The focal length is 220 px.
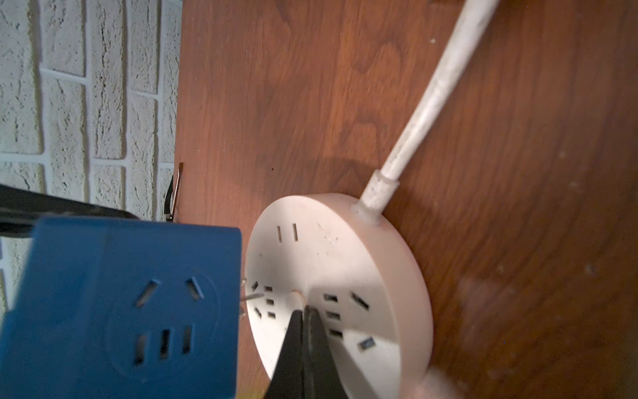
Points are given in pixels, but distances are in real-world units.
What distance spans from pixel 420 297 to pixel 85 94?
64.5 cm

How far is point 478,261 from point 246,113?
0.568ft

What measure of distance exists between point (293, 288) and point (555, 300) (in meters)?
0.09

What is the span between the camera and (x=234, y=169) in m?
0.20

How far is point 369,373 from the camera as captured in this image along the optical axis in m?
0.08

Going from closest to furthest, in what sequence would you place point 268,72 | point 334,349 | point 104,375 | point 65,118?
1. point 104,375
2. point 334,349
3. point 268,72
4. point 65,118

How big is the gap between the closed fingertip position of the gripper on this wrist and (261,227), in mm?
49

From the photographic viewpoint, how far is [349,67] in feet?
0.35

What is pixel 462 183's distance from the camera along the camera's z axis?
2.95 inches

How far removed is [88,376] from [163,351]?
1.7 centimetres

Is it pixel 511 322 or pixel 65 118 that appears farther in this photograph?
pixel 65 118

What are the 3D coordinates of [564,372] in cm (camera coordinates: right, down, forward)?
(6.9, 4.4, 6.1)

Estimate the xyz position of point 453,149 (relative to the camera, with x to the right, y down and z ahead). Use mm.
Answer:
(49, -15, 76)

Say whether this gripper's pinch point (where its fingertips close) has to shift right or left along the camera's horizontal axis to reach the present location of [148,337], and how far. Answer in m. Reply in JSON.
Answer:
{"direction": "left", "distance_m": 0.050}

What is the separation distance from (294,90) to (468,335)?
0.446 ft

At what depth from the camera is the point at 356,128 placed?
105 mm

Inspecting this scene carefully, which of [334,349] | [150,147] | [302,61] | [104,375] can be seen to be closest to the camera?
[104,375]

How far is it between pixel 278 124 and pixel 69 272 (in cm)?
11.8

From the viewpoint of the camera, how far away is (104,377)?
6.1 cm

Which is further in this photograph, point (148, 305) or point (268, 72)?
point (268, 72)

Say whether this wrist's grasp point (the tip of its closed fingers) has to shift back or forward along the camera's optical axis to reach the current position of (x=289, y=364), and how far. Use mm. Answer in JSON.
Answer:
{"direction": "back", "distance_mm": 26}

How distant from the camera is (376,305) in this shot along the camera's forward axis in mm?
75

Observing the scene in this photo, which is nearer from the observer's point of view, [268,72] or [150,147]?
[268,72]

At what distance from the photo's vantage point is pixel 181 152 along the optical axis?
32.0 centimetres

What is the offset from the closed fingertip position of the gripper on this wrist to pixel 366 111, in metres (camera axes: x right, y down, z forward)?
(0.024, -0.087, 0.005)

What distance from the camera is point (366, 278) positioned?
0.253 feet

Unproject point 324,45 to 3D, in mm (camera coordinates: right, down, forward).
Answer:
(7, -75, 118)
